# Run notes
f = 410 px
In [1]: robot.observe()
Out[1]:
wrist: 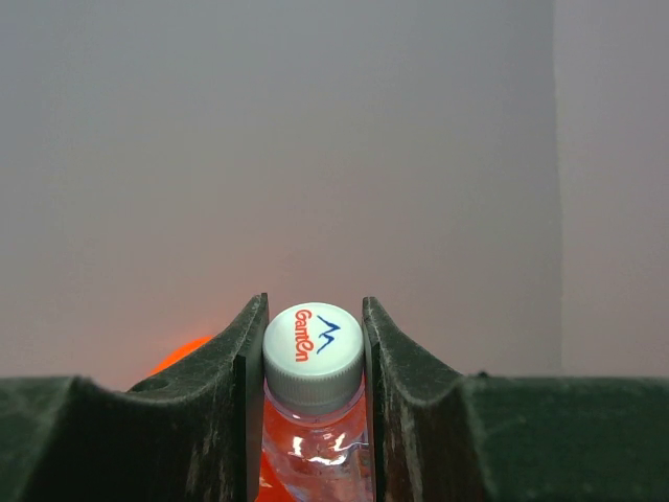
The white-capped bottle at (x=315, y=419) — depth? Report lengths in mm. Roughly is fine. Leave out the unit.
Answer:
130
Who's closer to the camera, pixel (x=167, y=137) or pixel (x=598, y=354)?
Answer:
pixel (x=167, y=137)
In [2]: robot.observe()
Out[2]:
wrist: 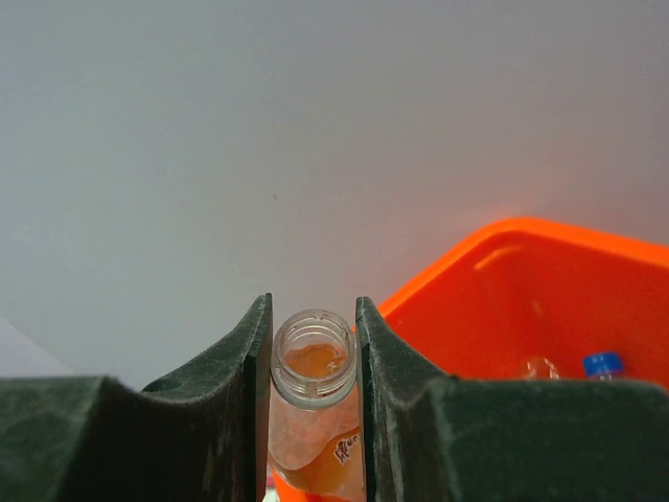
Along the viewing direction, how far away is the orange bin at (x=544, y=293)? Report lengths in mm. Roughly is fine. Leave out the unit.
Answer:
391
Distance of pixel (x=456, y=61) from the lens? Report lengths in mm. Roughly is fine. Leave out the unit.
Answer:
328
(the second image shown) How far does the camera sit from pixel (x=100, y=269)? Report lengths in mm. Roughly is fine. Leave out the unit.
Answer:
564
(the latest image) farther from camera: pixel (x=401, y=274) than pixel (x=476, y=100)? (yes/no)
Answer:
Yes.
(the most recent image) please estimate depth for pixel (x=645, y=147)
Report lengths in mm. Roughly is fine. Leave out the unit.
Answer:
329
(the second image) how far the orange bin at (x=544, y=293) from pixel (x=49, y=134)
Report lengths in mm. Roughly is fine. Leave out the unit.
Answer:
552
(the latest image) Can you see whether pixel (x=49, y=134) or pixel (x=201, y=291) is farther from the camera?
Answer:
pixel (x=201, y=291)
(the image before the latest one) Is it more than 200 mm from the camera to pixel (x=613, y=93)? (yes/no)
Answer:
Yes.
